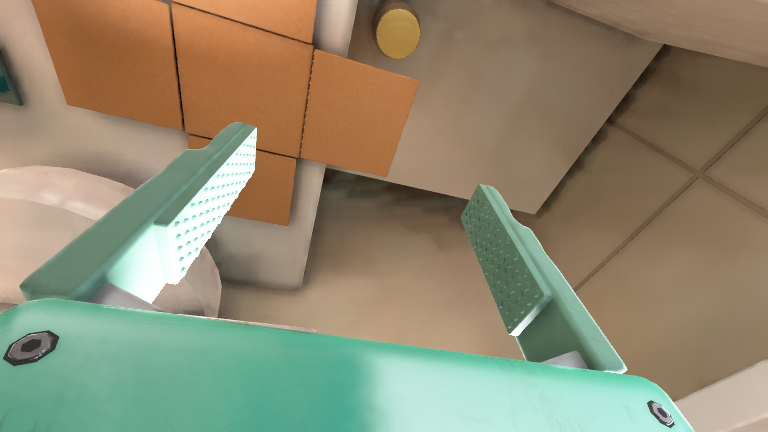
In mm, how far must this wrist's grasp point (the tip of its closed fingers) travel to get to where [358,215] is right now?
831

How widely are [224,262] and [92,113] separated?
0.321 metres

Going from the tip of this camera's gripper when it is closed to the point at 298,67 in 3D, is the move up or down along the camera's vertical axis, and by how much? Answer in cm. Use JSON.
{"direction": "up", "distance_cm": 17.1}

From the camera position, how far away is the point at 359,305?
2.329 ft

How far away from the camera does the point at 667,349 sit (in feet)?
1.964

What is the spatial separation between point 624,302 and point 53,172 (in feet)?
3.448

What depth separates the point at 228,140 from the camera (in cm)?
11.2

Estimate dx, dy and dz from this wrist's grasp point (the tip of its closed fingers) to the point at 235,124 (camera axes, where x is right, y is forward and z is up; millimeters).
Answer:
(-54, -22, 19)

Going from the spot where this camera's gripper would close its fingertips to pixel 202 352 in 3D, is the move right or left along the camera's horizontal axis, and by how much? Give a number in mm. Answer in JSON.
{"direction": "left", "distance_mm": 17}

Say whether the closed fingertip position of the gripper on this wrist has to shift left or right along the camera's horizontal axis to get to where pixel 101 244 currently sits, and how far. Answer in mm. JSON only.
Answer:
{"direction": "left", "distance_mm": 51}

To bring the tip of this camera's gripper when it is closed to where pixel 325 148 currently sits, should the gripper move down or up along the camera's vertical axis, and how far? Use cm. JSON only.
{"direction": "up", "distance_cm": 8.3}

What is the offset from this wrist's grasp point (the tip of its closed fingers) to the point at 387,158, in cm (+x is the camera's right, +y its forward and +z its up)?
(1.2, 32.4, 7.1)

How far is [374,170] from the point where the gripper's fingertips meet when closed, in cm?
34.0

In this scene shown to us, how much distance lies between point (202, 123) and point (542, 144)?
79.7 centimetres

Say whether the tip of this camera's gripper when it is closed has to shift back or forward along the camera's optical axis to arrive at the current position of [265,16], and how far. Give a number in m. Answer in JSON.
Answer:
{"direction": "forward", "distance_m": 0.202}

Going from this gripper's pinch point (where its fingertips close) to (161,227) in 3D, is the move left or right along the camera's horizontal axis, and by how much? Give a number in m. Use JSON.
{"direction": "left", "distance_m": 0.047}

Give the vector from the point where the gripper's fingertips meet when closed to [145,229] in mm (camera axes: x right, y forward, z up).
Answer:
(-48, -76, -22)

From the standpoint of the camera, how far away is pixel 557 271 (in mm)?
104

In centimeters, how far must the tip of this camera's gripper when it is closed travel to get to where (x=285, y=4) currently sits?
31.3

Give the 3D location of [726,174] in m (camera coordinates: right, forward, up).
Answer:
(0.639, 0.563, 0.077)
